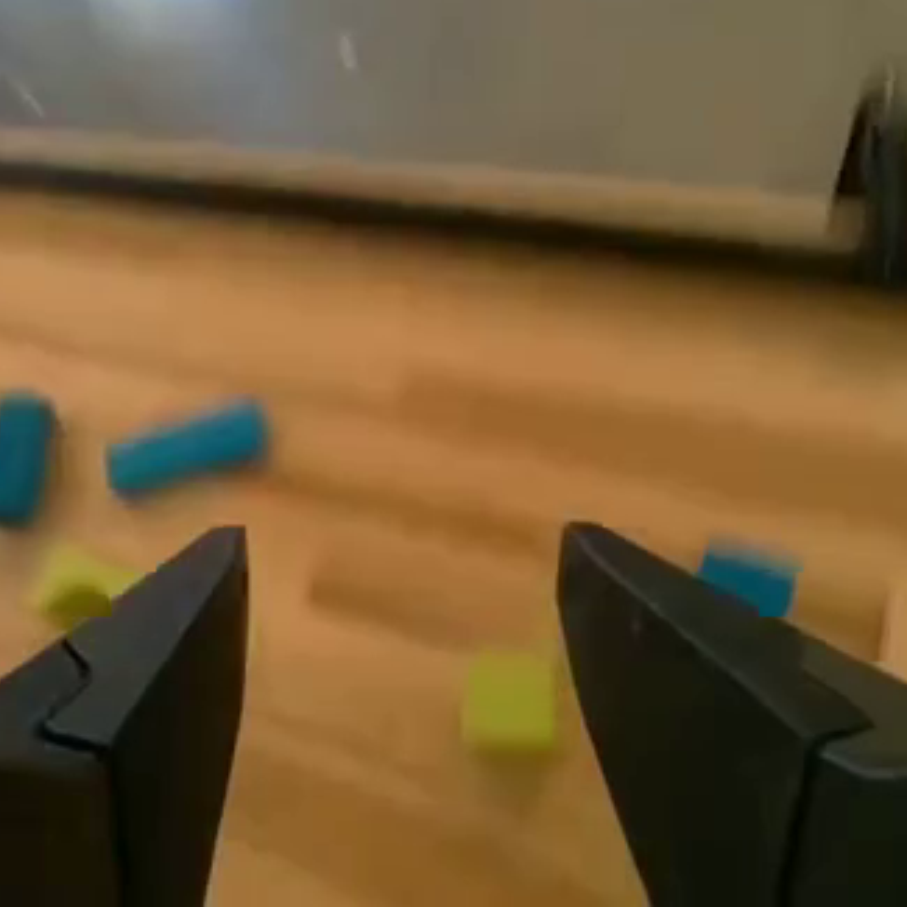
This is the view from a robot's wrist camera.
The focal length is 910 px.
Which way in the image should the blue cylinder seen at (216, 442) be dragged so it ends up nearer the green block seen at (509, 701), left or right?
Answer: right
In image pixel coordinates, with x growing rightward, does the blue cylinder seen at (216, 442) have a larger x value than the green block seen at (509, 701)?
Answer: no
